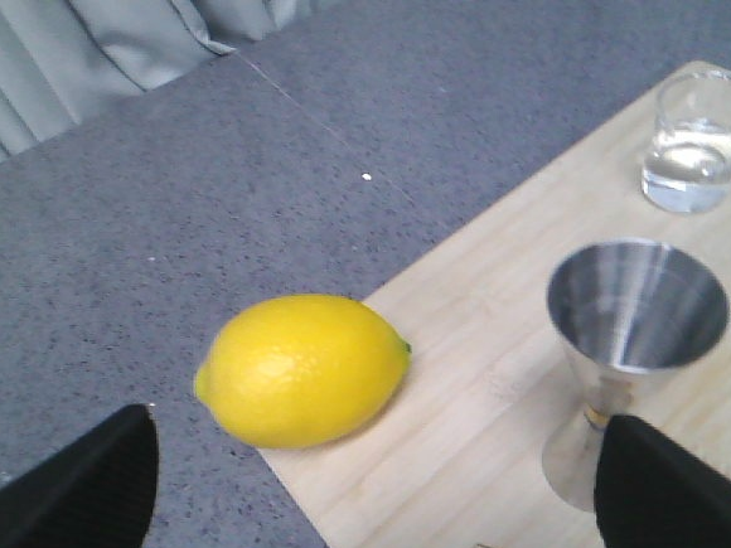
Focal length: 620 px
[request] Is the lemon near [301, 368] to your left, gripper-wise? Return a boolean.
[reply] true
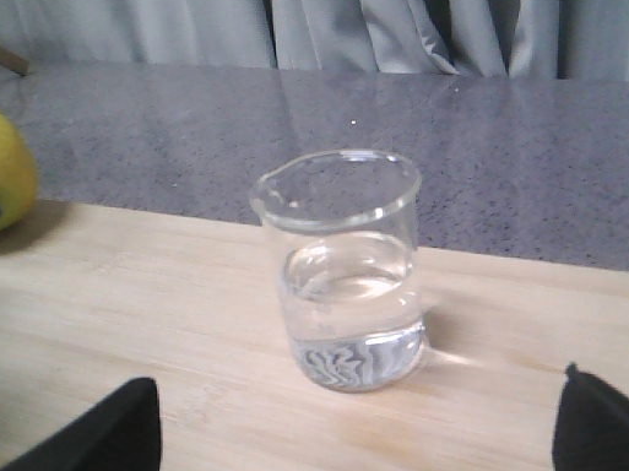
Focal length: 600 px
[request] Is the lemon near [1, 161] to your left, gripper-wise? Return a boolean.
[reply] true
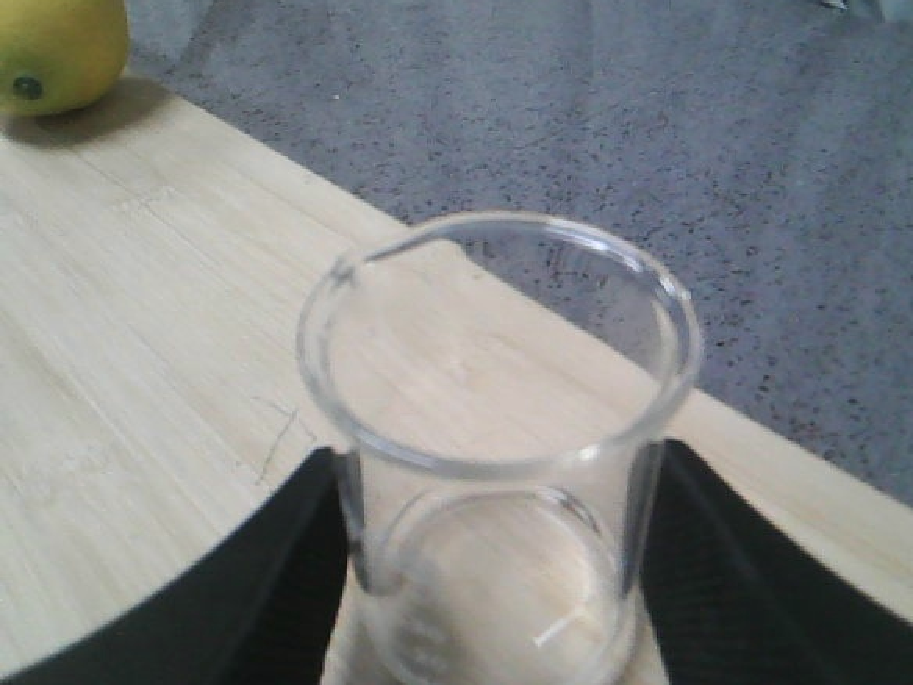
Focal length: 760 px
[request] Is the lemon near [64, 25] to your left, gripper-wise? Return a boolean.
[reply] true
